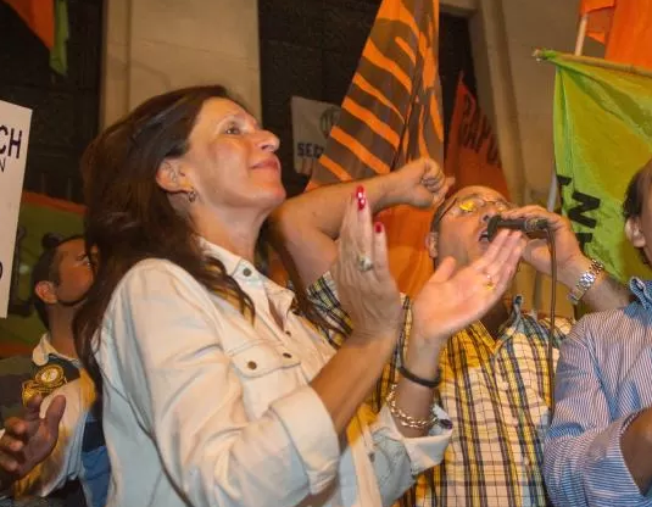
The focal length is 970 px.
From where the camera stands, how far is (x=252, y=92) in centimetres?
607

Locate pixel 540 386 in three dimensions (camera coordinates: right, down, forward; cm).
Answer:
(64, 40, 287)

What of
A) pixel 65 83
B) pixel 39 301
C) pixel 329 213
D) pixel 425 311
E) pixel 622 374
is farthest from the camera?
pixel 65 83

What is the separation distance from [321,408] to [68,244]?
9.14ft

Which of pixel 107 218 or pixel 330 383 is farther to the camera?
pixel 107 218

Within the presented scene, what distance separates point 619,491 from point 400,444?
48cm

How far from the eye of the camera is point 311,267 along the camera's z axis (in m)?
3.12

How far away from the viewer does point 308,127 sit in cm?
649

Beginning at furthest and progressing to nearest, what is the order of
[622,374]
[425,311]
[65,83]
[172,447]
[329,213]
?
1. [65,83]
2. [329,213]
3. [622,374]
4. [425,311]
5. [172,447]

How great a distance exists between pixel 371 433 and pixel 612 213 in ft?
7.32

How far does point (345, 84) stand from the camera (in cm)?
685

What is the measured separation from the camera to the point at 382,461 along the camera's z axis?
1.99 m

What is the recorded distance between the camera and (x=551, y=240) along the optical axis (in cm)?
277

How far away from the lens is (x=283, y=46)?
22.3 ft

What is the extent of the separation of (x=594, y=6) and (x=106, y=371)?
3.29 m

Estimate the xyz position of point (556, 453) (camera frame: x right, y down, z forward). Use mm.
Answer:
(532, 463, 2196)

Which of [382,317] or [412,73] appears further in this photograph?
[412,73]

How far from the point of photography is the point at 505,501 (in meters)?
2.59

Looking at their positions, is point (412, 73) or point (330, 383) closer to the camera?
point (330, 383)

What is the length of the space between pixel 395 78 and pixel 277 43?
2636mm

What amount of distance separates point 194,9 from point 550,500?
4492 mm

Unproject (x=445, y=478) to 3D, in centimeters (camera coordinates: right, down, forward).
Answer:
(33, 63, 267)

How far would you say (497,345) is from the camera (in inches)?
118
